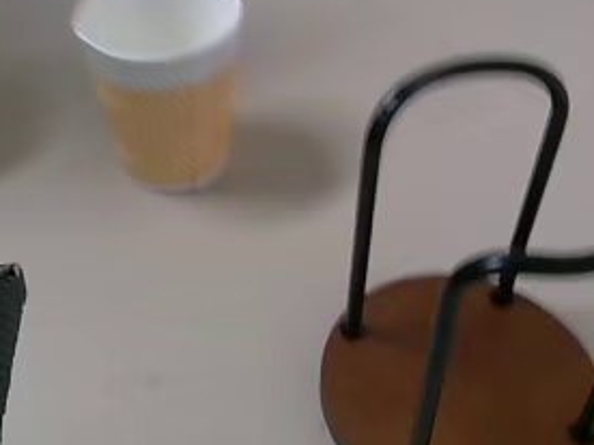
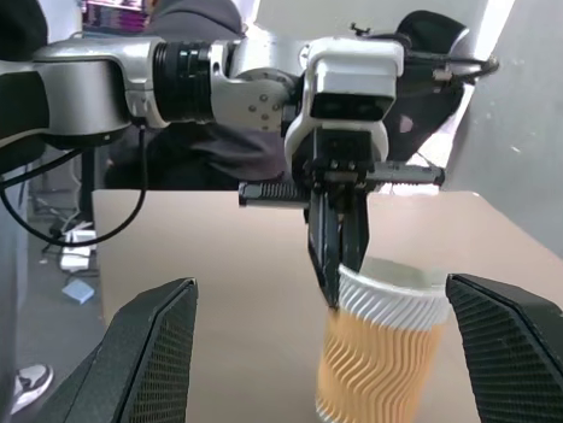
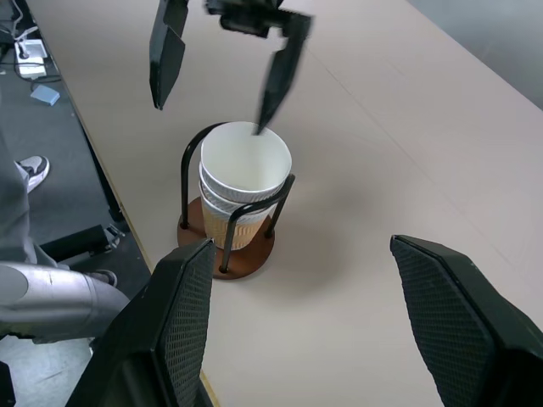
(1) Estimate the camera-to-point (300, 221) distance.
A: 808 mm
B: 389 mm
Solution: B
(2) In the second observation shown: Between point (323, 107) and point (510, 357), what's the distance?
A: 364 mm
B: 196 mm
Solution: B
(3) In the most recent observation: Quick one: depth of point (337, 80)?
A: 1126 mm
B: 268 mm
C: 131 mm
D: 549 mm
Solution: D
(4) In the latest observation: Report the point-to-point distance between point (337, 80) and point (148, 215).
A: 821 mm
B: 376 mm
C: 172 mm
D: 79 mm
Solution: B
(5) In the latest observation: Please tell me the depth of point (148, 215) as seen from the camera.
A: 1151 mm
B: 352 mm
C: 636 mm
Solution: B
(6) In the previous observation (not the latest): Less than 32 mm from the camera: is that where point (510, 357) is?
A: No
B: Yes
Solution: A
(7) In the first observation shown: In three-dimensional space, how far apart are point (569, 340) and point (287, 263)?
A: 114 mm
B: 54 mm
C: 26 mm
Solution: A
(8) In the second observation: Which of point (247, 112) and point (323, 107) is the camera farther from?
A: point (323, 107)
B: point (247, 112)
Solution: B
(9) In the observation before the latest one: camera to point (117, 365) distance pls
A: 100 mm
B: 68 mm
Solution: B
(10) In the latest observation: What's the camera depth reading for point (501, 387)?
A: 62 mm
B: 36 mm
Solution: A
